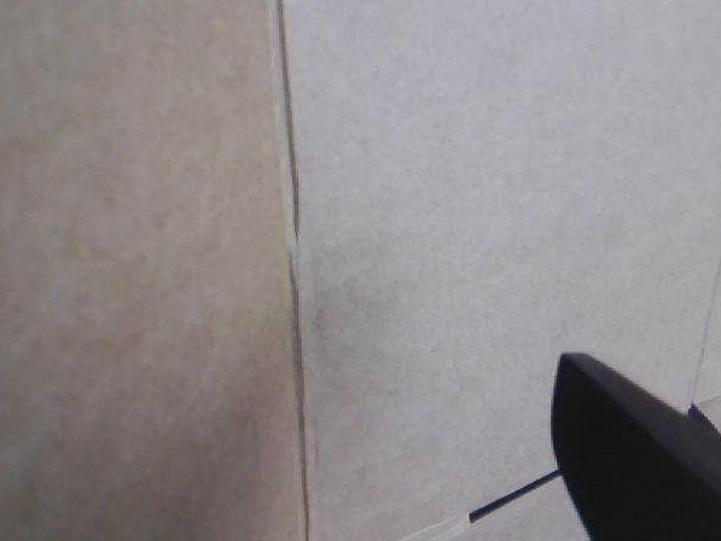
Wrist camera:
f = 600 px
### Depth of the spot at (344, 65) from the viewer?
12.7 centimetres

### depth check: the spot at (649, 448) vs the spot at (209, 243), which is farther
the spot at (209, 243)

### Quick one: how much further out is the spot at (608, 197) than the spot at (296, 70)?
6.4 centimetres

